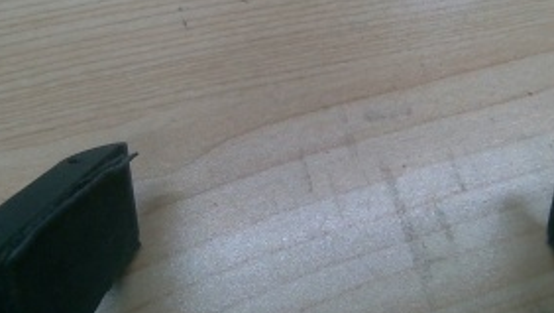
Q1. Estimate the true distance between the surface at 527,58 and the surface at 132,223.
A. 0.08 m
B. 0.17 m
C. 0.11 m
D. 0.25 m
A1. C.

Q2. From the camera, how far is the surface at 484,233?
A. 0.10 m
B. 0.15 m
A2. A.

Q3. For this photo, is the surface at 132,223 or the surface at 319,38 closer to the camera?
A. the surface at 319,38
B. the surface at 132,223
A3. B.

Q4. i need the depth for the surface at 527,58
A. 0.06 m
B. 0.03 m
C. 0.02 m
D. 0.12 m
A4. D.

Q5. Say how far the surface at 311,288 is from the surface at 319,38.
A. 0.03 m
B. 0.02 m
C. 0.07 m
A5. C.

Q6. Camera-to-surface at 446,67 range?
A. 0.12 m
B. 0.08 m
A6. A.

